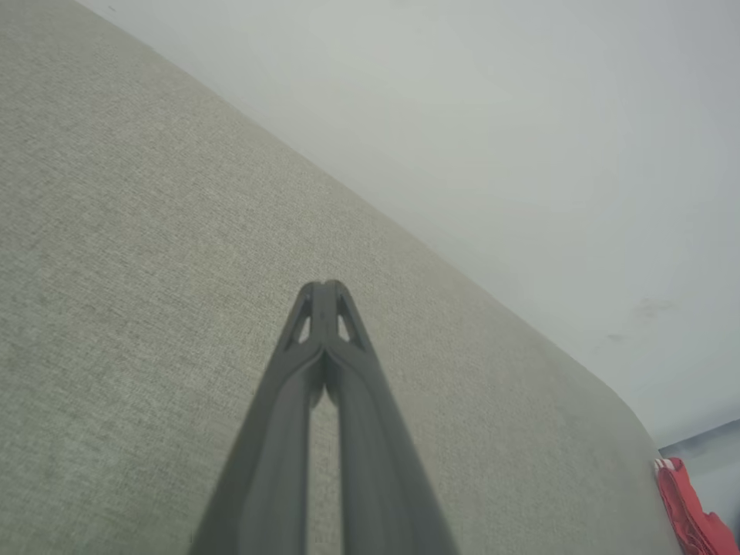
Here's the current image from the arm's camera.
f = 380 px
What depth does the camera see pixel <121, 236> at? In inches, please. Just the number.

7.8

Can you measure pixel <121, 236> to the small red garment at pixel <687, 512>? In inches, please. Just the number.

25.2

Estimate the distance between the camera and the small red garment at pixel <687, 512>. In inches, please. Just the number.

17.8

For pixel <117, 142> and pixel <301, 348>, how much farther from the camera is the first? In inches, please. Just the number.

6.2

